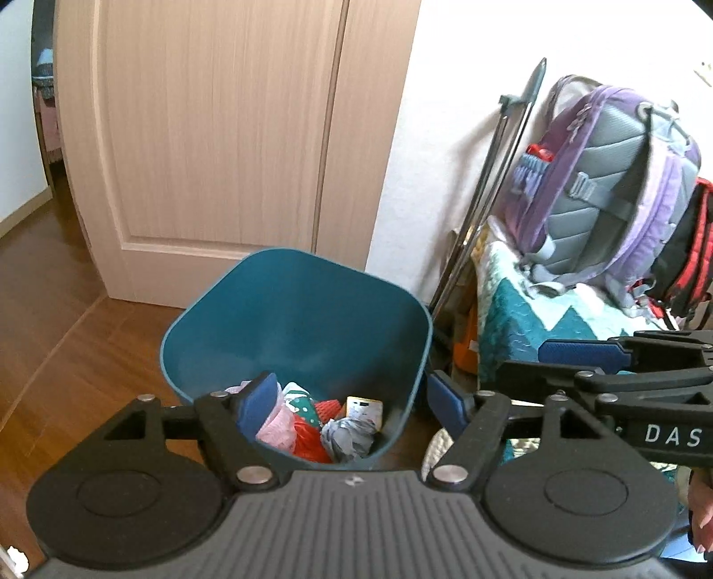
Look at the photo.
[INFO] sensor-to-teal plastic bin @ (298, 321) distance: 447 mm
[INFO] camera range gap the pale wooden door @ (214, 133) over pixel (400, 22): 150 mm
